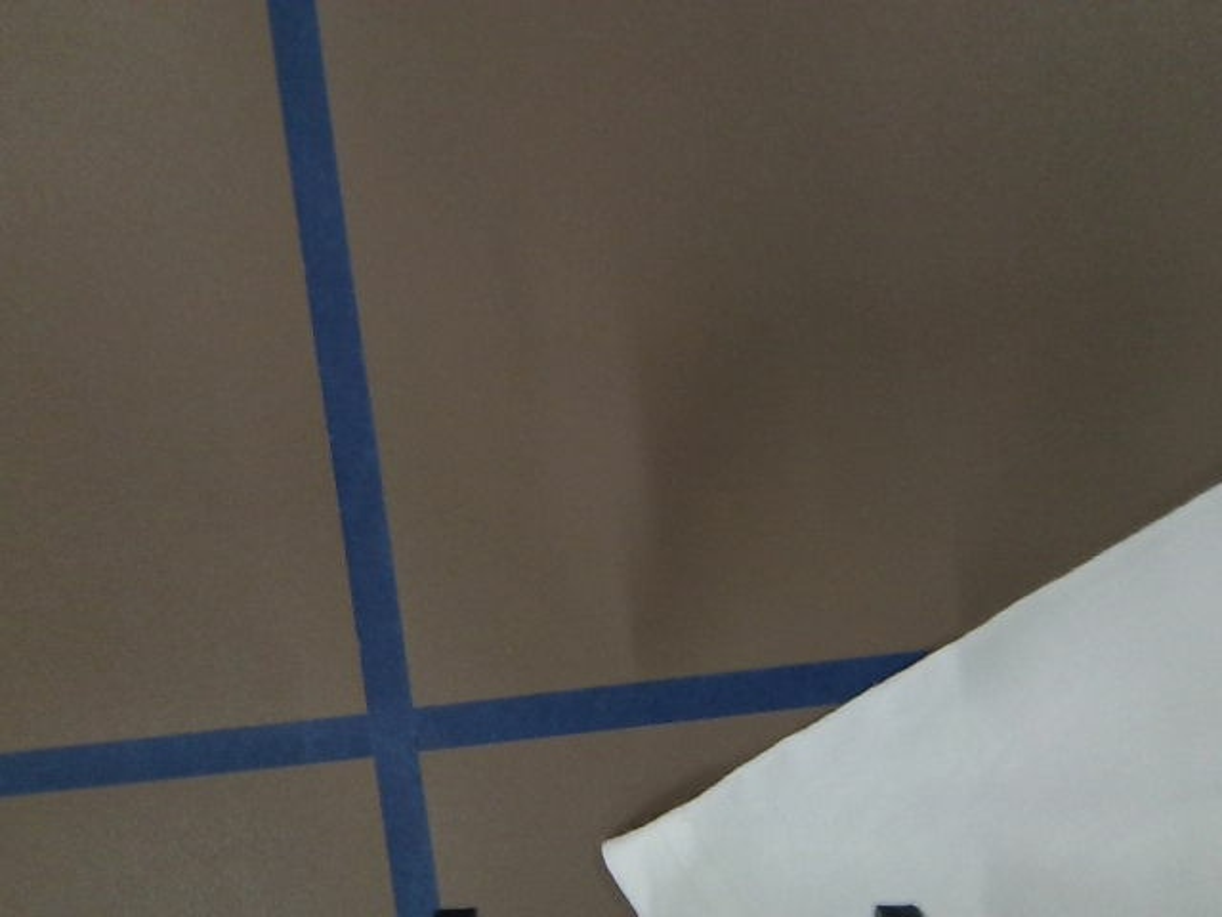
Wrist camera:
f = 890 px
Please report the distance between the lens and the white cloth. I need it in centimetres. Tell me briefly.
Close to 19.7cm.
